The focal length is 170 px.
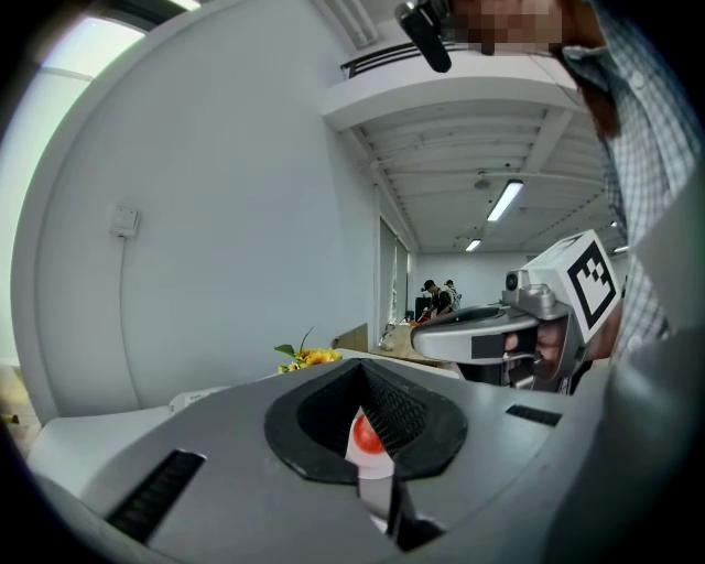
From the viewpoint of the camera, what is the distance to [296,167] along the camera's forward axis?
0.796m

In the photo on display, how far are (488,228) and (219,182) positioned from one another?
14.166 feet

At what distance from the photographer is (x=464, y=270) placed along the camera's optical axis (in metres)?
4.365

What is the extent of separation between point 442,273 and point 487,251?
1539 mm

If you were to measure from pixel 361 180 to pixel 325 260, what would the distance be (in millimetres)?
1088

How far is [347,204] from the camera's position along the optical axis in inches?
52.25

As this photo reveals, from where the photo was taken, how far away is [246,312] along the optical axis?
0.590 meters

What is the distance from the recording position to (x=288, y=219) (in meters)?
0.779

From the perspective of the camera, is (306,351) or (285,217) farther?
(285,217)

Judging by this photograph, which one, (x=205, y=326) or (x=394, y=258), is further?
(x=394, y=258)

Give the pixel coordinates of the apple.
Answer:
(366, 434)

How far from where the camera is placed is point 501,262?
3945 mm

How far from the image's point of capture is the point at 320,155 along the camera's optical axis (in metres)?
0.965

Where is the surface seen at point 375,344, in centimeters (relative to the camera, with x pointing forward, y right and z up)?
(189.1, 23.8, -73.9)

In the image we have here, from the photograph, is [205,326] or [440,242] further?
[440,242]

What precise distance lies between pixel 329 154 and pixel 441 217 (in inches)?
109.62

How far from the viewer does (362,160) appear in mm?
1472

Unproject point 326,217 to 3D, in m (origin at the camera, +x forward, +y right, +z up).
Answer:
(1.071, -0.190, 0.433)
